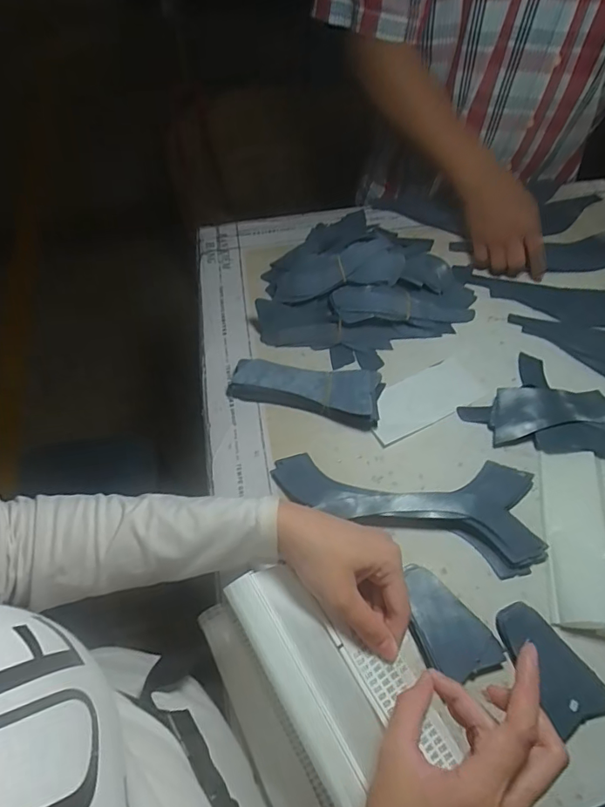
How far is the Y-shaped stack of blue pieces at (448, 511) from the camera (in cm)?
49.0
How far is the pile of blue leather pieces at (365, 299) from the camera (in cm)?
64.5
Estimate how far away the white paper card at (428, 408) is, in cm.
57.3
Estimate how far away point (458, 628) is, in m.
0.42
